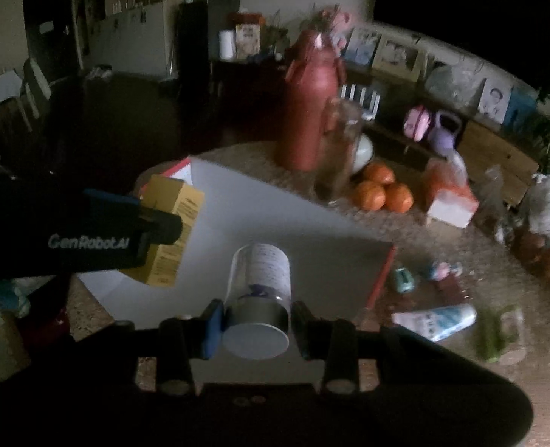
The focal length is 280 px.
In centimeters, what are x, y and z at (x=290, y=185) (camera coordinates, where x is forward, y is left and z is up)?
(50.5, -2.9, 6.8)

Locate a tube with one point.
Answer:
(436, 317)

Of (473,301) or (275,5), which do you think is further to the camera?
(275,5)

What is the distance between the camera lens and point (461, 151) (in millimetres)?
1296

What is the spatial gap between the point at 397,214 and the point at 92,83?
4.231m

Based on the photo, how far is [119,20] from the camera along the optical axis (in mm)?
2439

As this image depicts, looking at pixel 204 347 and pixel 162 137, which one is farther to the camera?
pixel 162 137

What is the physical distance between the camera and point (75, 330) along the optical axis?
0.267 m

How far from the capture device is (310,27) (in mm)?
1645

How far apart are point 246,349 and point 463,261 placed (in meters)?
0.435

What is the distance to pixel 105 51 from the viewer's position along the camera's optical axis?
115.40 inches

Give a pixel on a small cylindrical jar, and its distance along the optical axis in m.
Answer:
(258,284), 0.129 m

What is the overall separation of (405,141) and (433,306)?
145.2cm

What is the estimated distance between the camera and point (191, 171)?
1.197ft

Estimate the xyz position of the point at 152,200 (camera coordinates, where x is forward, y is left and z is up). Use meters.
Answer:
(0.181, 0.084, 0.017)

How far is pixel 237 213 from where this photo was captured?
1.199 ft

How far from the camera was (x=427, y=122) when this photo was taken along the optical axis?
1.396m

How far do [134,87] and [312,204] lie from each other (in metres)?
3.235

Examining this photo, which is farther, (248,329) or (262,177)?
(262,177)
